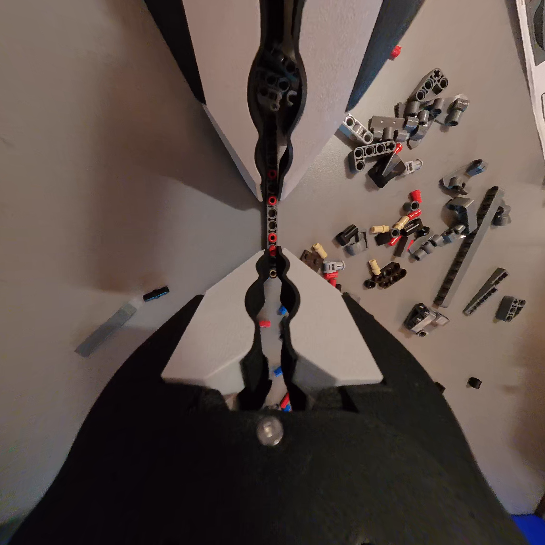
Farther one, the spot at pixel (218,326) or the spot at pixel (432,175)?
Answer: The spot at pixel (432,175)
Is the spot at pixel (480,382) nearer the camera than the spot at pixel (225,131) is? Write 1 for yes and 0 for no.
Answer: 0
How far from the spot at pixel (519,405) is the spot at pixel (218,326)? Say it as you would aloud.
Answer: Three hundred fifty-one millimetres
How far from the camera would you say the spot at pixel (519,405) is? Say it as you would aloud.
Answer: Two hundred forty-six millimetres
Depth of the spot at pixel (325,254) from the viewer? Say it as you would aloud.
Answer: One hundred sixty-seven millimetres
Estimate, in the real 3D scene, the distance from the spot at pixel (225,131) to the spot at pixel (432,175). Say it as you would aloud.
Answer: One hundred fifty-eight millimetres
